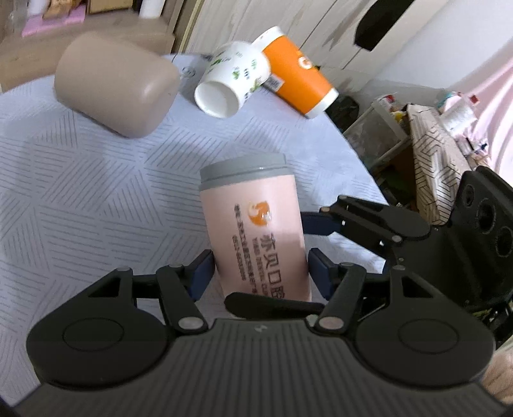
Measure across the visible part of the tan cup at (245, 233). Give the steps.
True size ≈ 5.3 cm
Edges: (209, 239), (301, 224)
Size in the image = √((301 − 209)² + (239 − 224)²) = 93 px
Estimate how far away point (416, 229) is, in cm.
15.0
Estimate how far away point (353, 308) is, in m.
0.064
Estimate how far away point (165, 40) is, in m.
0.448
